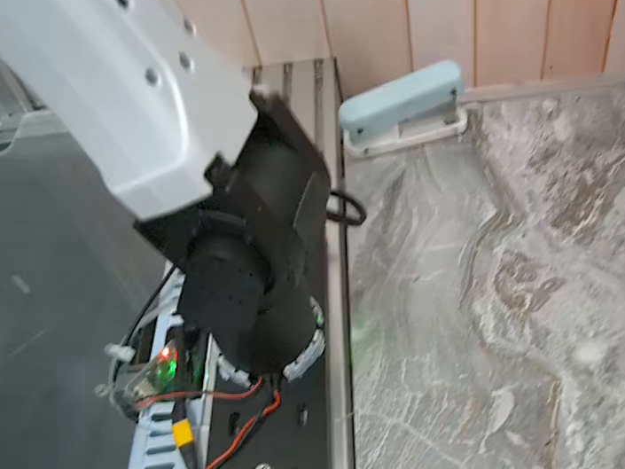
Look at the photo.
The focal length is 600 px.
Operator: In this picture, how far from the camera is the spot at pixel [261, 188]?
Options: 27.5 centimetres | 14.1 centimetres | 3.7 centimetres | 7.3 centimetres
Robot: 27.5 centimetres
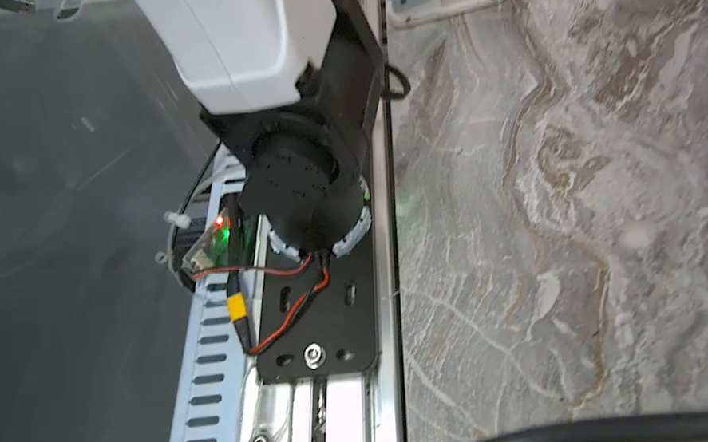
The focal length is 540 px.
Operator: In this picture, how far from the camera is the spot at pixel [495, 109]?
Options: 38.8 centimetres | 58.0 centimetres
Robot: 38.8 centimetres
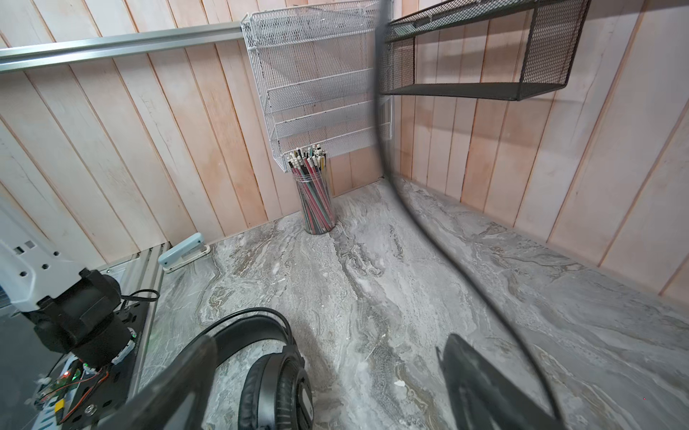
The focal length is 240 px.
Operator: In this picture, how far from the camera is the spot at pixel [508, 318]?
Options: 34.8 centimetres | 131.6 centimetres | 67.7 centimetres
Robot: 34.8 centimetres
